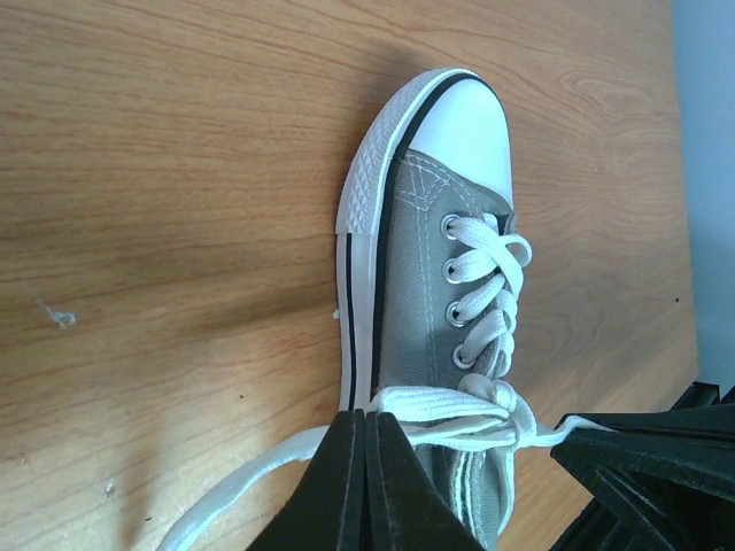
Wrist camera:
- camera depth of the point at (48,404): 4.6 in
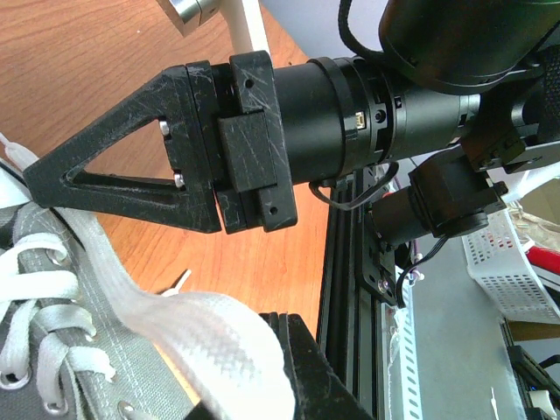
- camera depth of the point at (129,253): 7.8 in
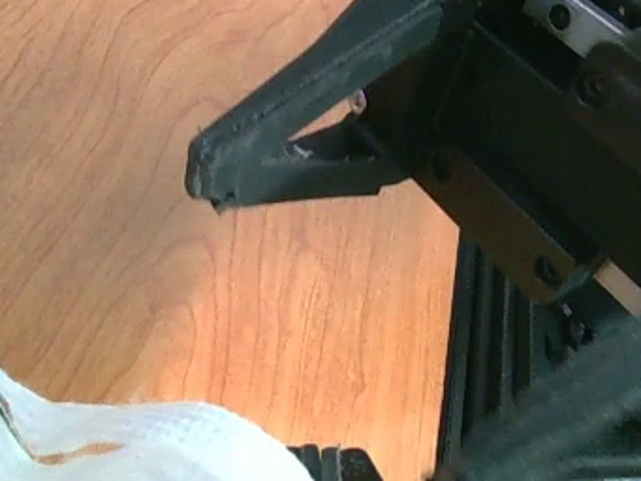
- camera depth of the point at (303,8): 15.6 in
